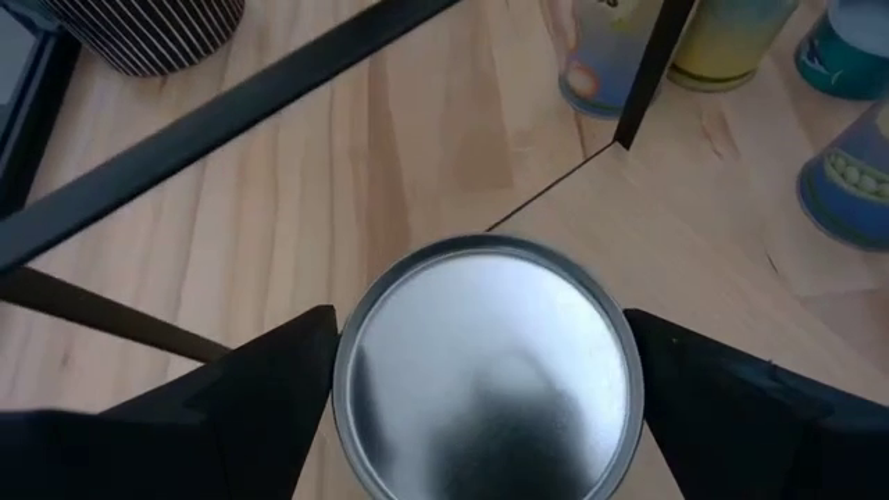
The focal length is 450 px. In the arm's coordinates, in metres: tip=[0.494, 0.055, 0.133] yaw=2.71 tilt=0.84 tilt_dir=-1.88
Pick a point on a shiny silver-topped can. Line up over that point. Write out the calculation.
Shiny silver-topped can: at (486, 368)
Where the gripper would land: (489, 332)
Offset right in the image ≈ 0.000 m
Offset up in the image ≈ -0.011 m
Image right, in the arm's axes = (cos(yaw), sin(yaw)) = (cos(2.71), sin(2.71)) = (-0.908, 0.418)
Image up, in the arm's axes = (-sin(yaw), cos(yaw)) = (-0.418, -0.908)
Move = offset right × image right + offset up × image up = 0.000 × (-0.908, 0.418) + (-0.011) × (-0.418, -0.908) = (0.005, 0.010) m
New position = tip + move = (0.494, 0.055) + (0.005, 0.010) = (0.499, 0.065) m
Distance to move = √(0.005² + 0.010²) = 0.011 m
Lined up before moving (within 0.02 m)? 0.011 < 0.02, so yes
